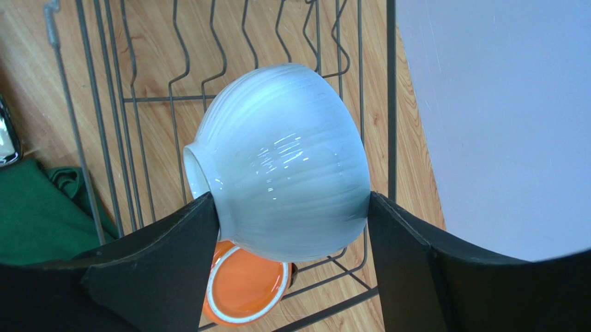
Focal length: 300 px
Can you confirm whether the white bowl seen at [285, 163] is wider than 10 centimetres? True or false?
false
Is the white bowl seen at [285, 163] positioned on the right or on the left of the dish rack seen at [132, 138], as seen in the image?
right
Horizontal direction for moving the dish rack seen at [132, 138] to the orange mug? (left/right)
right
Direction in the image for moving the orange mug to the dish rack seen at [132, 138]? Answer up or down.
up
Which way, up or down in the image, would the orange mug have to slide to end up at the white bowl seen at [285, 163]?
up
